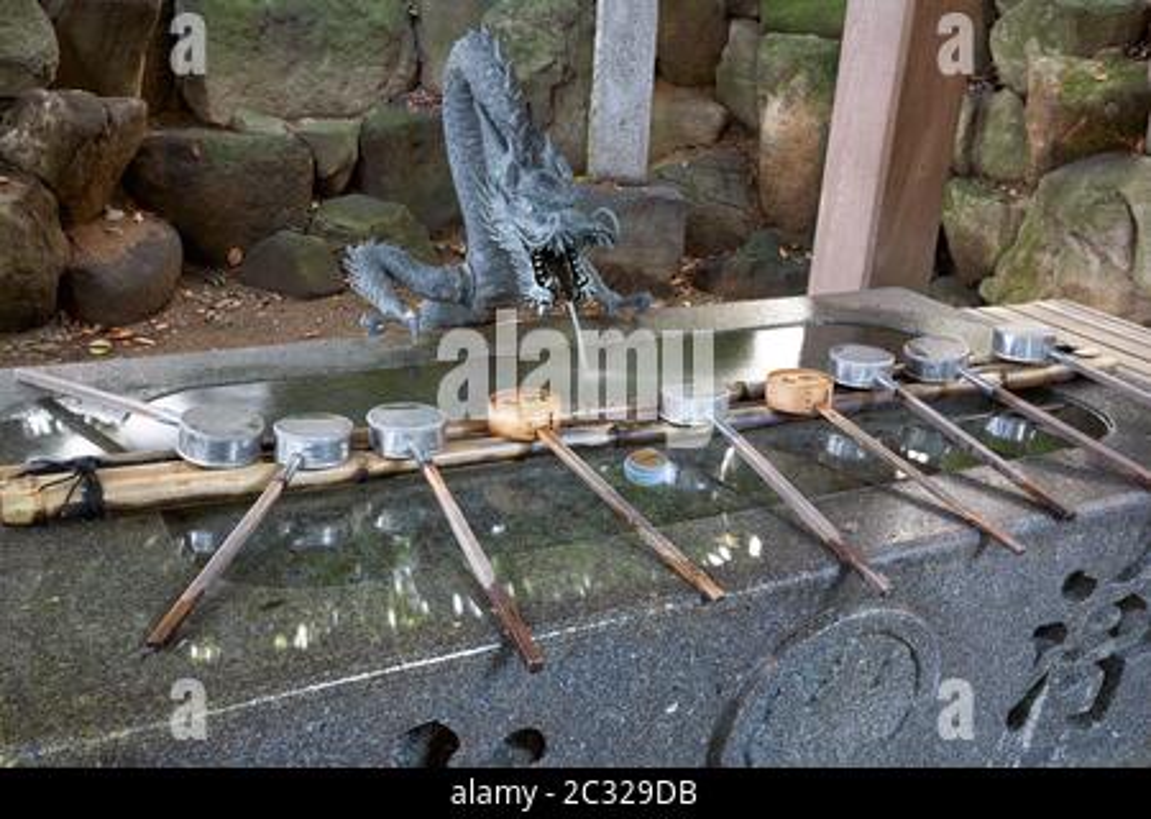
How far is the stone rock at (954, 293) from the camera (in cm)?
643.8
